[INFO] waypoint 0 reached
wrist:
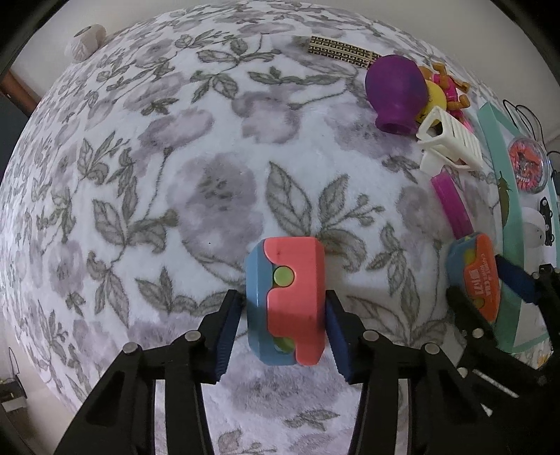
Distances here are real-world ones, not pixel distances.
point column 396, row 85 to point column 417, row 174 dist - 7 centimetres
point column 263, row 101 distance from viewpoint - 15 centimetres
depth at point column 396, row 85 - 10 centimetres
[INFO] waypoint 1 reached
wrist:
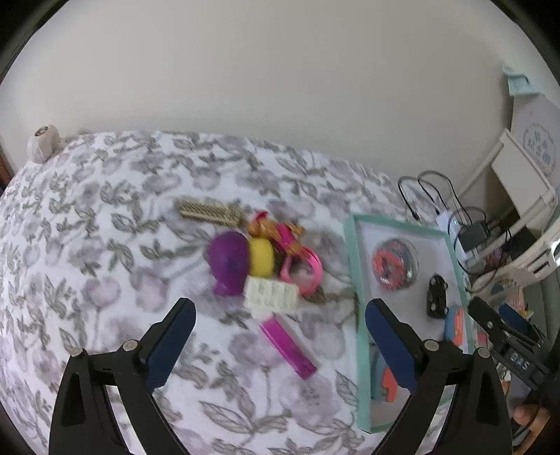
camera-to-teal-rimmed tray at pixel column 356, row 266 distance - 26 centimetres
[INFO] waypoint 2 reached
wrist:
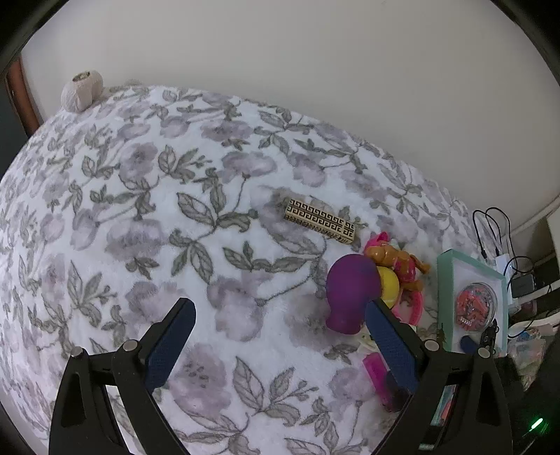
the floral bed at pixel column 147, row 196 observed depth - 21 centimetres
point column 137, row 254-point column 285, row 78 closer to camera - point column 137, row 254
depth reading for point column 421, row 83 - 22 centimetres
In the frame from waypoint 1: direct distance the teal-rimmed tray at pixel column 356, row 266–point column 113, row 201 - 38 centimetres
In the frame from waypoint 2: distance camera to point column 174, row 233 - 20 centimetres
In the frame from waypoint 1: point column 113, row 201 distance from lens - 27 centimetres
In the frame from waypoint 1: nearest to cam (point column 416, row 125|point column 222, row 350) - point column 222, row 350
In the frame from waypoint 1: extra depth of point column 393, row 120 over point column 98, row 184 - 7 centimetres
